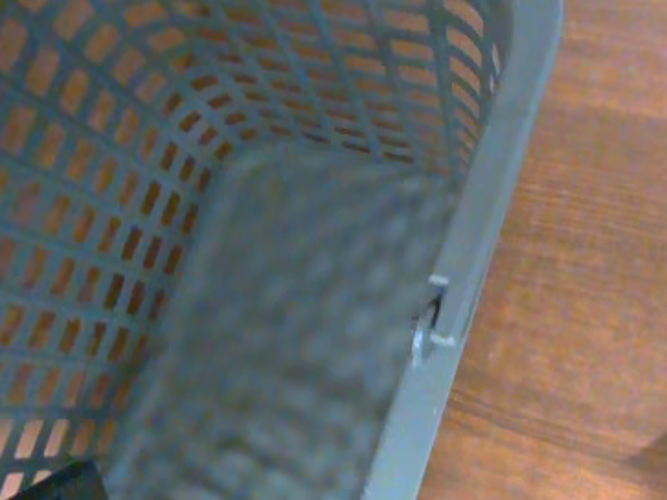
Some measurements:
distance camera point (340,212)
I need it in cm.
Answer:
Roughly 49.1 centimetres
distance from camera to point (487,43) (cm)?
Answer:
Roughly 25.2 centimetres
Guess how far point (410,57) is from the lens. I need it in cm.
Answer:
Roughly 33.2 centimetres
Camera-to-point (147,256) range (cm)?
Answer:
Roughly 48.9 centimetres
